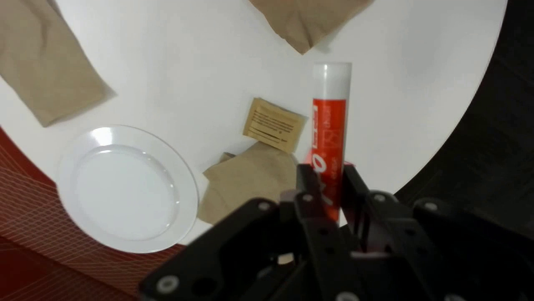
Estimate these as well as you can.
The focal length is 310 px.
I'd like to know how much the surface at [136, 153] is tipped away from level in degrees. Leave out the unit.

8

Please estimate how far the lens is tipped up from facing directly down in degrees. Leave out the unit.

21

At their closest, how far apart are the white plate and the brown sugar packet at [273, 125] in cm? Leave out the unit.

8.5

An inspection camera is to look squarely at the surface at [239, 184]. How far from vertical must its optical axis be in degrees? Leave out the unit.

7

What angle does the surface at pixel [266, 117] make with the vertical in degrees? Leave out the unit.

86

